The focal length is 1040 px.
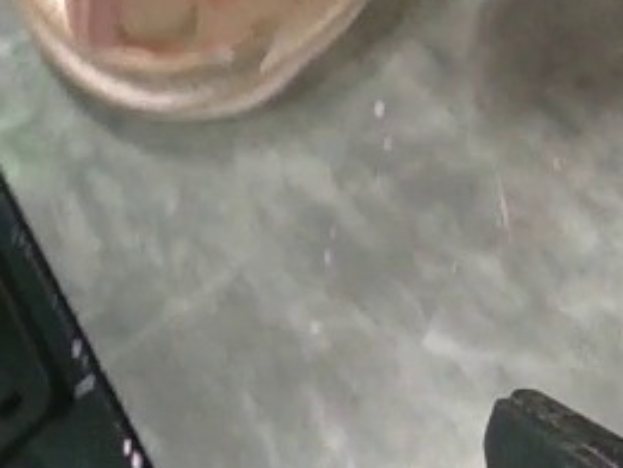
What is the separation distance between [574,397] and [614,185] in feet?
0.18

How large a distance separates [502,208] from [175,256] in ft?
0.33

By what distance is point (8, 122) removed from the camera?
361 millimetres

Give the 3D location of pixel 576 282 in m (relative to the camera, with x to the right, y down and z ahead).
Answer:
(0.065, 0.013, 0.265)

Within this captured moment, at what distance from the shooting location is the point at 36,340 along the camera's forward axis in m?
0.33

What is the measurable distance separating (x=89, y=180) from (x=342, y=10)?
0.10 meters

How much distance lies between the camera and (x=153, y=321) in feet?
1.04

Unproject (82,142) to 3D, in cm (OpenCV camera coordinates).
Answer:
(-7.8, -3.1, 34.5)

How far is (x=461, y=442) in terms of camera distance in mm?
269

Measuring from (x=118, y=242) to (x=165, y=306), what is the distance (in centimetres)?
2.9

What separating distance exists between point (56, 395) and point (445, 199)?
0.14 meters

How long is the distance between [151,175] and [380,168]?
0.08 meters

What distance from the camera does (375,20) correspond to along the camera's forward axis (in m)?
0.30

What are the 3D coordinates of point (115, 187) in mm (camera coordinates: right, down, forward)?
(-64, -15, 335)

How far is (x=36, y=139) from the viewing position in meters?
0.35

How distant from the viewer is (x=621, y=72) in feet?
0.89

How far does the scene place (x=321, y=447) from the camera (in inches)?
11.24

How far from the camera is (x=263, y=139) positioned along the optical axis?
1.029 feet
